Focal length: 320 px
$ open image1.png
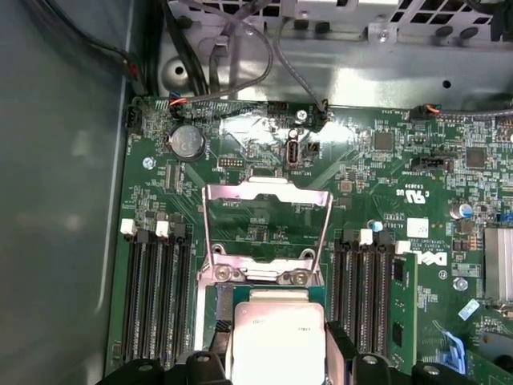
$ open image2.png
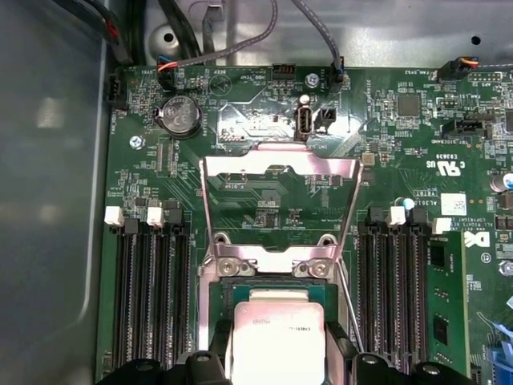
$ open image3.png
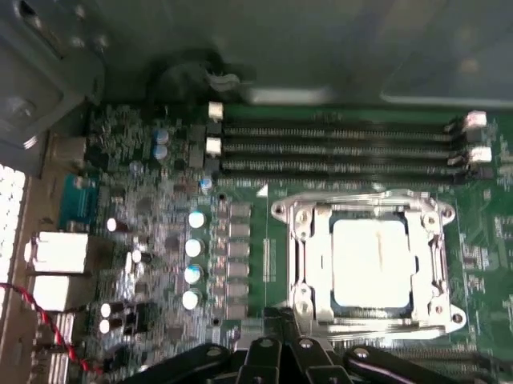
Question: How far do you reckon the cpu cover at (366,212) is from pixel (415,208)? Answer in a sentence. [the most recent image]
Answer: Taking depth into account, the cpu cover at (366,212) and pixel (415,208) are 27 millimeters apart.

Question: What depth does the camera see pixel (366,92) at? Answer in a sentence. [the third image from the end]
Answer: From where the picture was taken, pixel (366,92) is about 216 millimeters away.

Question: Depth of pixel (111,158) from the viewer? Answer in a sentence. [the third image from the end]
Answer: Pixel (111,158) is at a depth of 189 millimeters.

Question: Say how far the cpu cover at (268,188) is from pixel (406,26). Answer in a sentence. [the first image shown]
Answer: The distance from the cpu cover at (268,188) to pixel (406,26) is 163 millimeters.

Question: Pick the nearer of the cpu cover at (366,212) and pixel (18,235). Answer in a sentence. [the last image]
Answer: Of the cpu cover at (366,212) and pixel (18,235), the camera is closer to pixel (18,235).

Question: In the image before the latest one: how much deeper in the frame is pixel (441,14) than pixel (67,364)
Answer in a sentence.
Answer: Subtracting the depth of pixel (67,364) from that of pixel (441,14) gives 47 millimeters.

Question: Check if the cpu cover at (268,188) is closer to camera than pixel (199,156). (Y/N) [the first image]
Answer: Y

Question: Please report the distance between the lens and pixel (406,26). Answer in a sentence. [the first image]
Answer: Measured from the camera, pixel (406,26) is 214 millimeters away.

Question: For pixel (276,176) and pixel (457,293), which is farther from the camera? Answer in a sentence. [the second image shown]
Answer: Comparing how far pixel (276,176) and pixel (457,293) are from the camera, the farther is pixel (276,176).

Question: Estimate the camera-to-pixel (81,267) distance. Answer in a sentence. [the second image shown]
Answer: In camera coordinates, pixel (81,267) has a depth of 153 millimeters.

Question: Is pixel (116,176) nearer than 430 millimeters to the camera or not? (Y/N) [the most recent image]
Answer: Y

